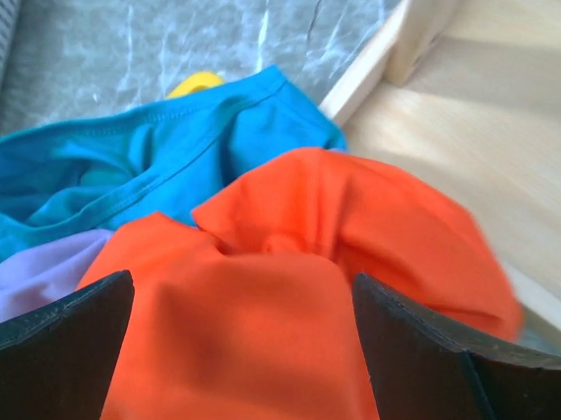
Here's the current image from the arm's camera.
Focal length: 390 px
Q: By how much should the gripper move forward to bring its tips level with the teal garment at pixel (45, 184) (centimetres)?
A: 11.1 centimeters.
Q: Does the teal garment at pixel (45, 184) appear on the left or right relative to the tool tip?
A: Left.
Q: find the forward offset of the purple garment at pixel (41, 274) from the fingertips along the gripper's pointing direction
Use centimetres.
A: 4.1 centimeters.
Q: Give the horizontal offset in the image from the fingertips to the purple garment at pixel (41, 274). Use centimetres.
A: Left: 11.7 centimeters.
